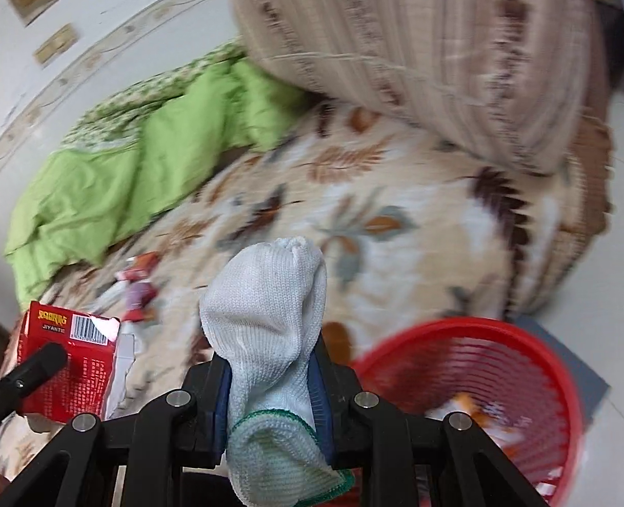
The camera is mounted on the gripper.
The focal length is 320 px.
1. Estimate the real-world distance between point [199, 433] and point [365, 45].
roughly 50.1 cm
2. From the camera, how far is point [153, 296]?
roughly 47.9 cm
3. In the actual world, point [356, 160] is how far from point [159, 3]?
roughly 96.0 cm
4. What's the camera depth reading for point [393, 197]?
roughly 39.1 cm
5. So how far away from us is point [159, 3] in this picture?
roughly 74.4 cm
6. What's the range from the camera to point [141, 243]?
roughly 67.2 cm
